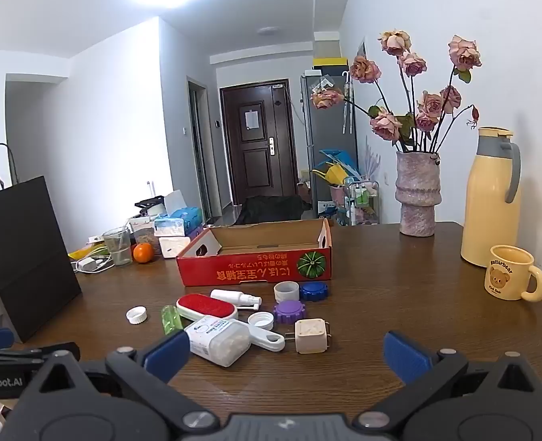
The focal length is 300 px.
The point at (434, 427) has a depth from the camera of 42 millimeters.
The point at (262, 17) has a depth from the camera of 3112 millimeters.
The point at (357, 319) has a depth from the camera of 444 millimeters.
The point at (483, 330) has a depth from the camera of 350 millimeters.
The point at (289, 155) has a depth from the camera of 5010 millimeters.
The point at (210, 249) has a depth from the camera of 782 millimeters.
